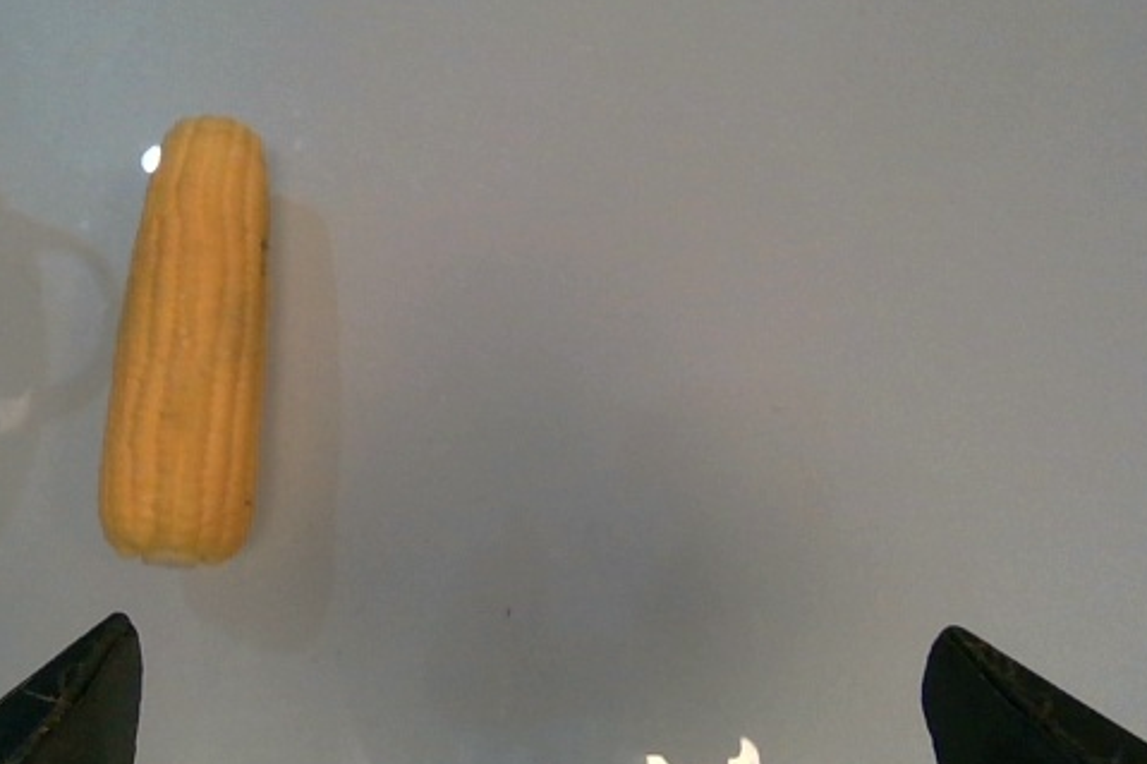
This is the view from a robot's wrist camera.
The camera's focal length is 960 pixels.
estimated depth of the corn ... 306 mm
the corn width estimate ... 48 mm
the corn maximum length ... 157 mm
